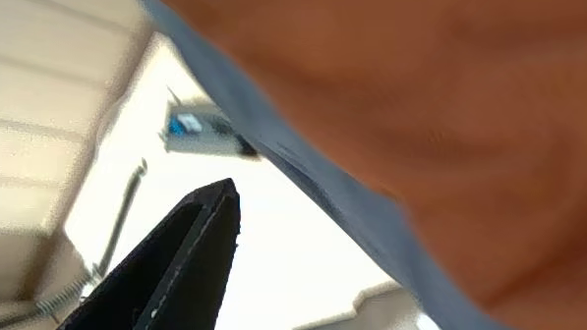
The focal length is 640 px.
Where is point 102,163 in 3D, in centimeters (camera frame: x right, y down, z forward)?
(-43.0, 0.2, 158.1)

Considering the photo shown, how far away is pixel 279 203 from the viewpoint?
116.2 cm

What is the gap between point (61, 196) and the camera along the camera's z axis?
5.205ft

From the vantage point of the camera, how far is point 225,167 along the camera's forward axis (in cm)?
128.9

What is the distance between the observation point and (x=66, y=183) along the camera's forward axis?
157.4 centimetres

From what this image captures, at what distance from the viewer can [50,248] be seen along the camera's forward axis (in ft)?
5.39

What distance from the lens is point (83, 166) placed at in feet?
5.15

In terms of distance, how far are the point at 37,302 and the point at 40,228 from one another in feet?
0.64

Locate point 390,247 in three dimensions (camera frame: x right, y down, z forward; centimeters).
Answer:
(4.6, 4.0, 30.2)

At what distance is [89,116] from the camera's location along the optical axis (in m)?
1.51

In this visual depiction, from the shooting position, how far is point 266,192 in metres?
1.19

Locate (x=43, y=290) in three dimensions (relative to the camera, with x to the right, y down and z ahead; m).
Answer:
(-0.596, 0.310, 1.658)

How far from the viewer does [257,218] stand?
1197mm

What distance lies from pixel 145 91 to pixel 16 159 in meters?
0.30

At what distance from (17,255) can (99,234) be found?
210 mm

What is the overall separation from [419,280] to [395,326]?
38.9 cm
